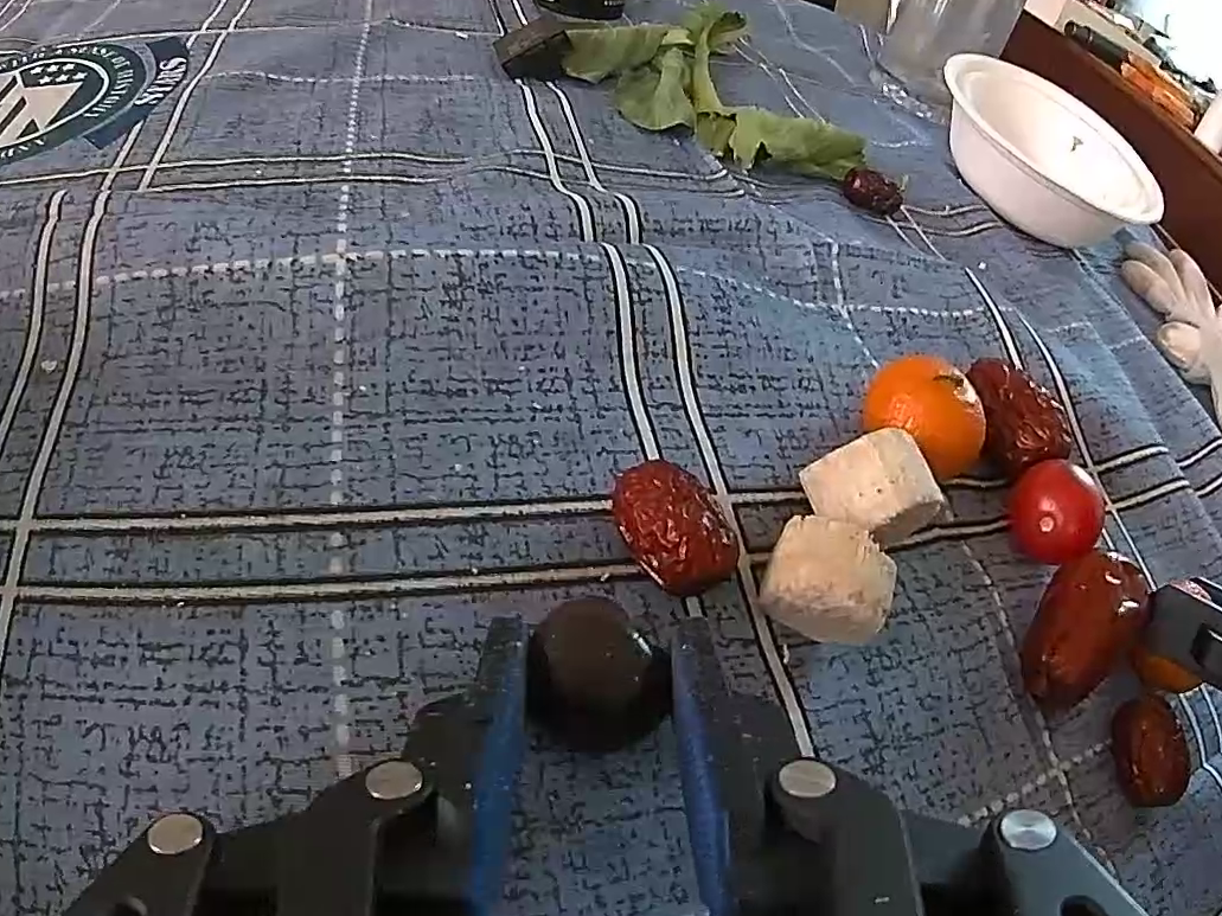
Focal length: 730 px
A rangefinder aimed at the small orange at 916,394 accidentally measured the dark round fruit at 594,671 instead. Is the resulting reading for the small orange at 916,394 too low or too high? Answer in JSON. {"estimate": "too low"}
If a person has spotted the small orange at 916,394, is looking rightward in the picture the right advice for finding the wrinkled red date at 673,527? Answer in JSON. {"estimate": "no"}
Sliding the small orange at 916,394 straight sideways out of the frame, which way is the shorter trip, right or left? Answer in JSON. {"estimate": "right"}
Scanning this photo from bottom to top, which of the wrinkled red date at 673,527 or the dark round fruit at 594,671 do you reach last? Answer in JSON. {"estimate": "the wrinkled red date"}
